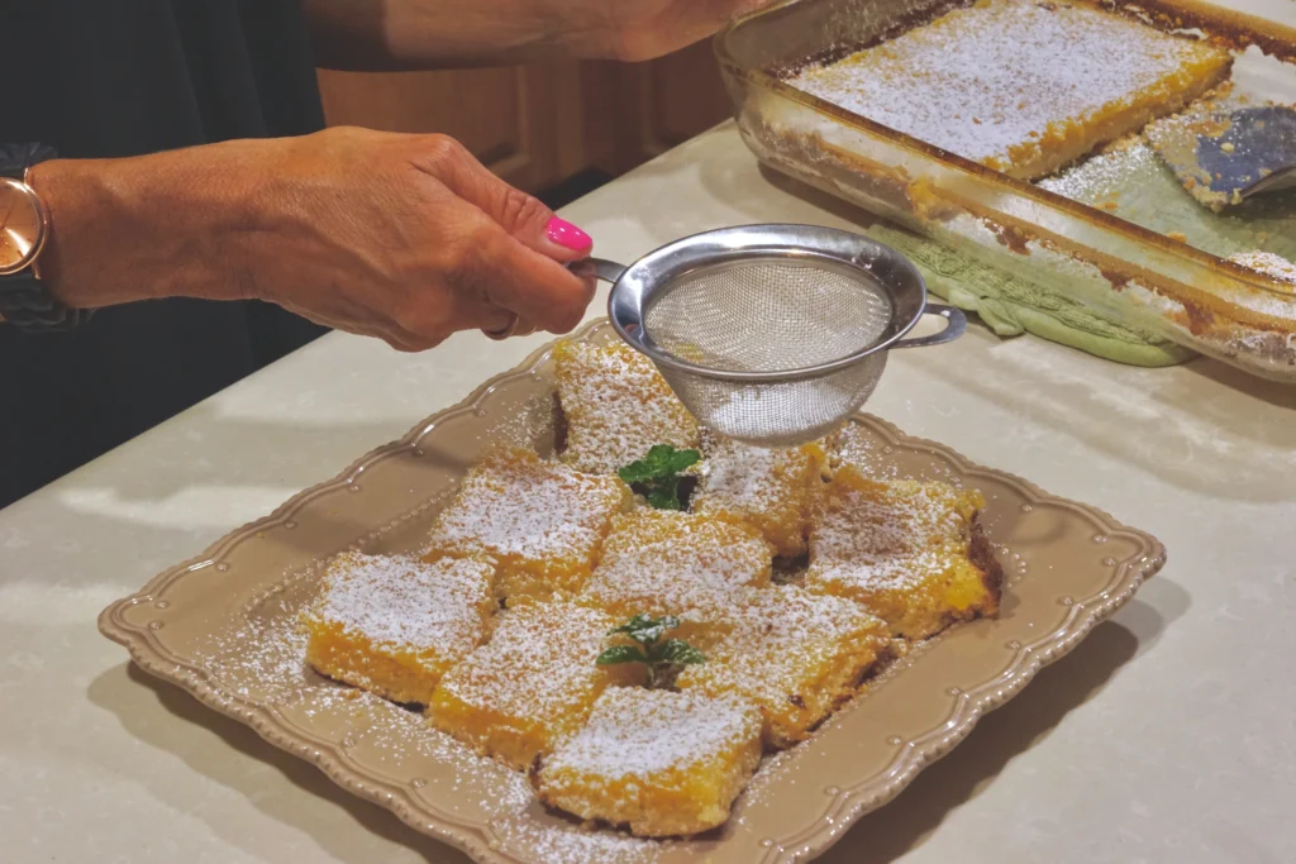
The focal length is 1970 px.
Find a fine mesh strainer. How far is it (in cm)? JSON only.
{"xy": [771, 323], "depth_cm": 66.4}
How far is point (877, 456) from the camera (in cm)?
67.1
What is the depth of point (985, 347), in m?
0.754
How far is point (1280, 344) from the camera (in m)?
0.691
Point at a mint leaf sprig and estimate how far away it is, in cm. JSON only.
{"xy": [652, 649], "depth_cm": 58.3}
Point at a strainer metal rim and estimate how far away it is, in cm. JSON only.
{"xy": [747, 249], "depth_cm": 66.1}
